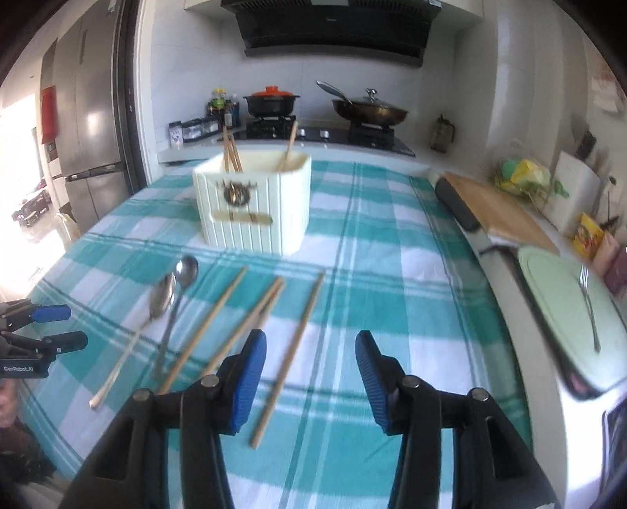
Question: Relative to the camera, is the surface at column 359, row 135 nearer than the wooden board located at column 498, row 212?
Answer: Nope.

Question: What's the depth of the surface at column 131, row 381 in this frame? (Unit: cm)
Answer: Roughly 18.2 cm.

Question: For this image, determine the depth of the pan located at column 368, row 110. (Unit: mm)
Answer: I'd estimate 713 mm.

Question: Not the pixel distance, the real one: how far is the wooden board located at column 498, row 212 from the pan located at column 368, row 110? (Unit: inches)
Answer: Approximately 23.7 in.

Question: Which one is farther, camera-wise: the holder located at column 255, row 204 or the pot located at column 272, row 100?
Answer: The pot is the more distant one.

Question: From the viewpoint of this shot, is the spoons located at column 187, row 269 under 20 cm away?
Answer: Nope.

